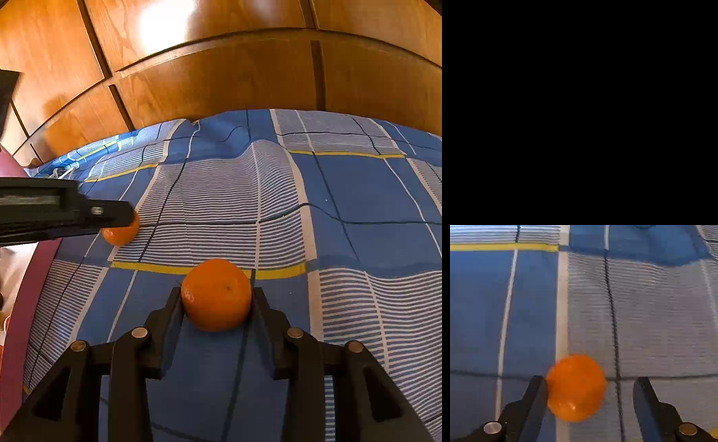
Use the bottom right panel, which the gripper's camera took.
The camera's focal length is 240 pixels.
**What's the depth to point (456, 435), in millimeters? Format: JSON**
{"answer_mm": 123}

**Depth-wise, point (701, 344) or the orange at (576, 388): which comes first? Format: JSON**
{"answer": "orange at (576, 388)"}

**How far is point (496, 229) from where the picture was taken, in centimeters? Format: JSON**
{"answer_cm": 18.8}

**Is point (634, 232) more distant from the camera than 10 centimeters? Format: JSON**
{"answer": true}

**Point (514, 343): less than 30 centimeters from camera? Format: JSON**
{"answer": true}

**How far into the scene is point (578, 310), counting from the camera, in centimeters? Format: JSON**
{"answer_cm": 17.5}

